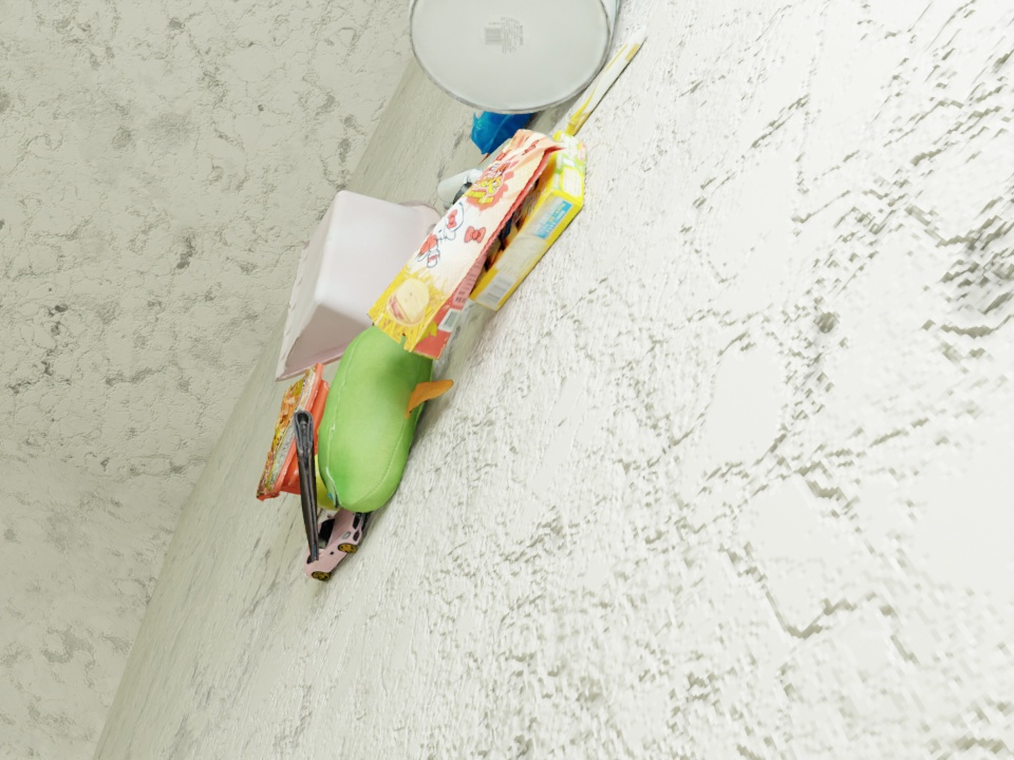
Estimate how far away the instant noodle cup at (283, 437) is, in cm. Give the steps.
Edge pixels: (315, 365), (278, 496)
Actual span parallel to the image plane ≈ 16.8 cm
Span in pixels = √((315 − 278)² + (496 − 365)²) = 136 px
Focal length ≈ 970 px
Distance = focal length × actual span / span in pixels = 970 × 16.8 / 136 = 119.8 cm
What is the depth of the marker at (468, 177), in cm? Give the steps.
Edge pixels: (494, 155), (442, 207)
Actual span parallel to the image plane ≈ 9.0 cm
Span in pixels = √((494 − 442)² + (207 − 155)²) = 74 px
Distance = focal length × actual span / span in pixels = 970 × 9.0 / 74 = 118.0 cm
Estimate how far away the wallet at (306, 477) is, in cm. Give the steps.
Edge pixels: (302, 409), (310, 563)
Actual span parallel to the image plane ≈ 15.1 cm
Span in pixels = √((310 − 302)² + (563 − 409)²) = 154 px
Distance = focal length × actual span / span in pixels = 970 × 15.1 / 154 = 95.1 cm
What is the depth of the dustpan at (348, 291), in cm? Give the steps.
Edge pixels: (390, 201), (277, 379)
Actual span parallel to the image plane ≈ 27.1 cm
Span in pixels = √((390 − 277)² + (379 − 201)²) = 211 px
Distance = focal length × actual span / span in pixels = 970 × 27.1 / 211 = 124.6 cm
